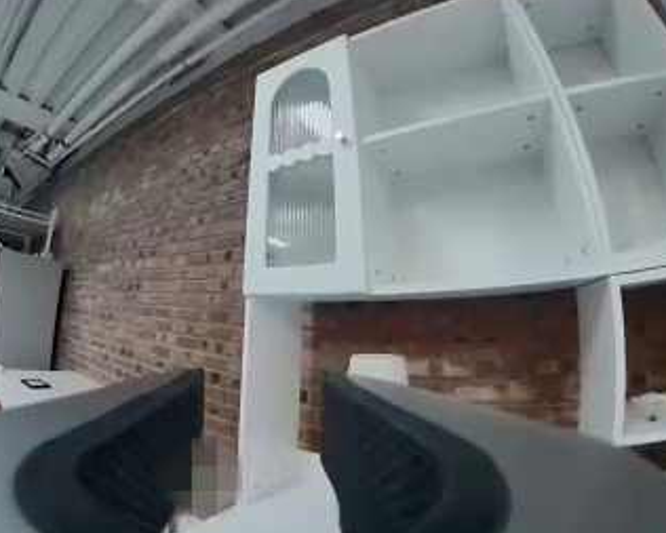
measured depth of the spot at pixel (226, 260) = 48.0 inches
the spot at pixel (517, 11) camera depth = 21.4 inches
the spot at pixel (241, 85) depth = 53.6 inches
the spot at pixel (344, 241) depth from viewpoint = 25.0 inches
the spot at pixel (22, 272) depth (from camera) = 63.9 inches
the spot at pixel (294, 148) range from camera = 28.7 inches
